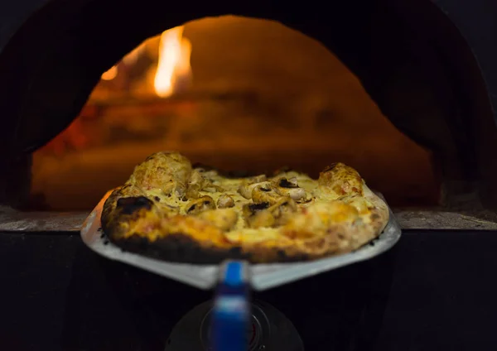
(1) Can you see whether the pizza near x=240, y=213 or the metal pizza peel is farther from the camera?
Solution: the pizza
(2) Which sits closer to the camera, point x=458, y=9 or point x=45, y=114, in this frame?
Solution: point x=458, y=9
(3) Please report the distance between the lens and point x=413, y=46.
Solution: about 93.6 cm
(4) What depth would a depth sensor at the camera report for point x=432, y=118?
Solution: about 96.5 cm
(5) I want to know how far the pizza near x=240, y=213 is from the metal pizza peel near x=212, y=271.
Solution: about 12.3 cm
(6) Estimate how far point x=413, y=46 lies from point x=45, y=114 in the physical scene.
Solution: about 49.9 cm
